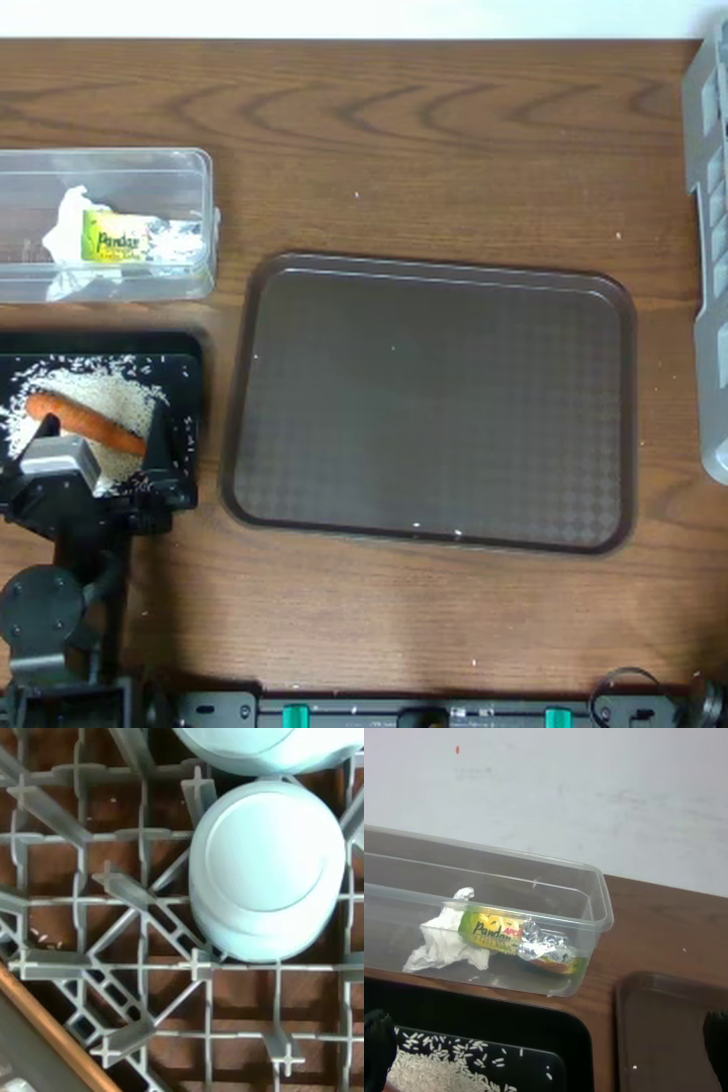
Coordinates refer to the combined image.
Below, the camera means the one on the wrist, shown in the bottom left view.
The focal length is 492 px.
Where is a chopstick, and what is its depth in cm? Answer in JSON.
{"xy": [65, 1041], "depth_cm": 27.6}
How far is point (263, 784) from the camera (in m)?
0.18
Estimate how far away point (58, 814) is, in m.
0.23
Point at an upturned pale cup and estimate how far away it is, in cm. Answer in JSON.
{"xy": [266, 866], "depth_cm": 17.8}
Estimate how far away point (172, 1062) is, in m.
0.30
